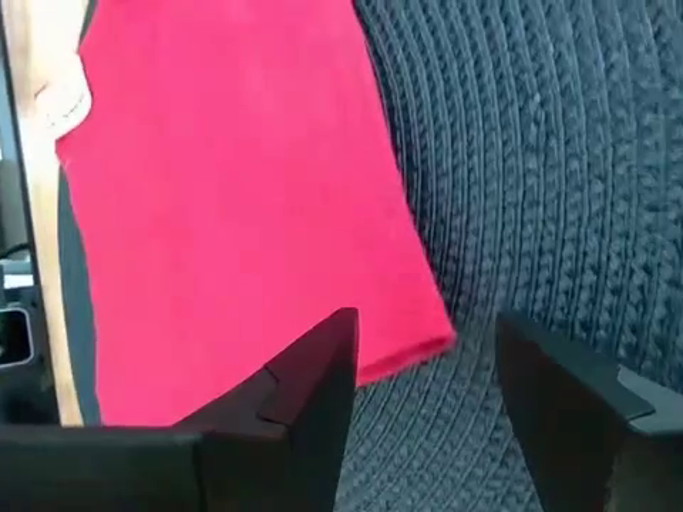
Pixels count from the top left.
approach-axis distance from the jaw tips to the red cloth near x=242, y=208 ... 7.7 centimetres
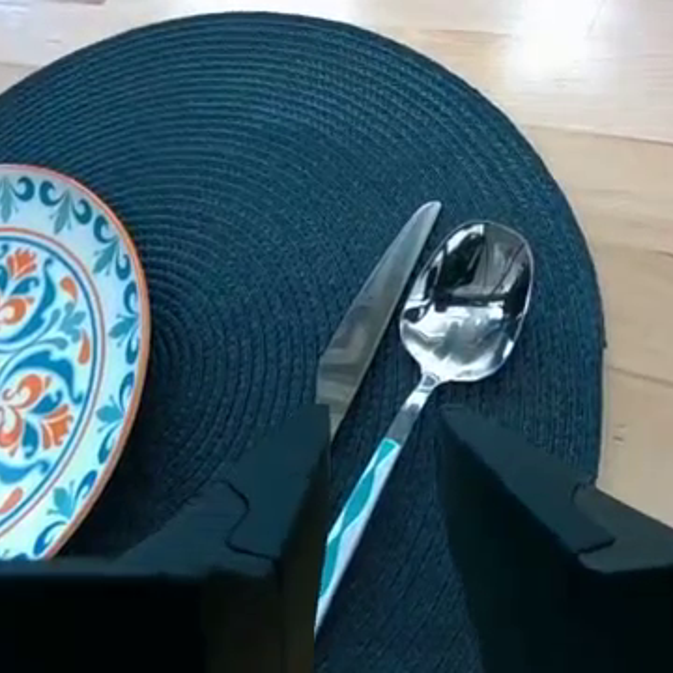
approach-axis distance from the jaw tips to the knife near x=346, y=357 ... 11.8 centimetres
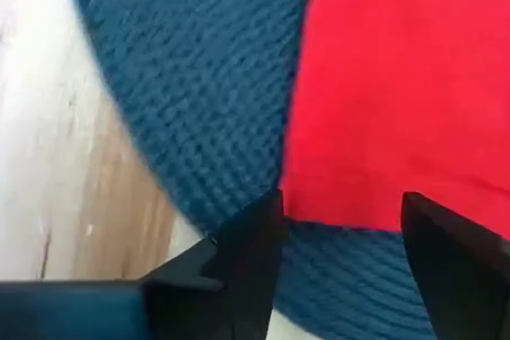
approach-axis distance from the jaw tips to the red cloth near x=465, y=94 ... 5.5 centimetres
